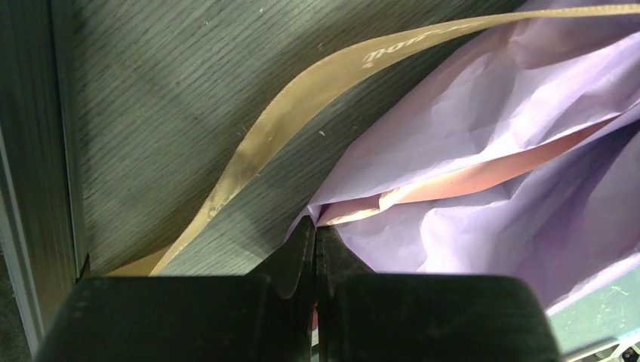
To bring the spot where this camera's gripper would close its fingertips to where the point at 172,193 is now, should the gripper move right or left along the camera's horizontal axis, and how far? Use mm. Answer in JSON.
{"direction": "left", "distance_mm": 61}

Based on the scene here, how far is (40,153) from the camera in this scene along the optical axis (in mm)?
81

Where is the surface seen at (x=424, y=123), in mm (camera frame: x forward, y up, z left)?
(114, 20, -37)

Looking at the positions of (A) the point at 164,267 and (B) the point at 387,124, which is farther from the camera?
(A) the point at 164,267

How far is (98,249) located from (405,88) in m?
0.16

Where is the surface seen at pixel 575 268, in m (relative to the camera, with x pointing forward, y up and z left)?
(0.120, -0.033, -0.095)

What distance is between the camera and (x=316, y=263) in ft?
0.30

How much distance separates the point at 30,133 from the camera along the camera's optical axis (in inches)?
2.92

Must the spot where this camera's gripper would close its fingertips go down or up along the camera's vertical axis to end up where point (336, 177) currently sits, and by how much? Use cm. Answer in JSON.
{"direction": "up", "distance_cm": 2.0}

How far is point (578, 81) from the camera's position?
10.3cm

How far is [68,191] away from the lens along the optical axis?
0.349 feet

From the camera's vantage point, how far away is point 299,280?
0.243 ft

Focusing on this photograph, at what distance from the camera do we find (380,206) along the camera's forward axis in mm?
122

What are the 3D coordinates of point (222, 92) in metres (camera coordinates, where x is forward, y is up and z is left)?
(0.119, 0.033, 0.036)

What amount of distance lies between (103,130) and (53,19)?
4.8 cm

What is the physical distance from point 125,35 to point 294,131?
64 millimetres

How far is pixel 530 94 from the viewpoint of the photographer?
0.10m

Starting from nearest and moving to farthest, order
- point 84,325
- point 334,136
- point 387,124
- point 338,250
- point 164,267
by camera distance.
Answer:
1. point 84,325
2. point 338,250
3. point 387,124
4. point 334,136
5. point 164,267

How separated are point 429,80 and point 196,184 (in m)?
0.10

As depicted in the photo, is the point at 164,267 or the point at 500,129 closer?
the point at 500,129

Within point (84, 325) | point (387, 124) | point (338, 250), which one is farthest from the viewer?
point (387, 124)

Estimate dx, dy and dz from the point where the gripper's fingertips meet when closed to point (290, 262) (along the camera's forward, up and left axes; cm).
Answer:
(-5.9, -0.4, 0.5)

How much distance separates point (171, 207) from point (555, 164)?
0.539 ft

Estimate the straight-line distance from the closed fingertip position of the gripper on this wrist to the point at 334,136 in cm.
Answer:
4.0

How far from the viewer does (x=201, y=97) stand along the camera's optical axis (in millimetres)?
119

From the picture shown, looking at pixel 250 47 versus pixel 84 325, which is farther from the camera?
pixel 250 47

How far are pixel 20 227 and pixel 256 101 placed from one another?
7.9 centimetres
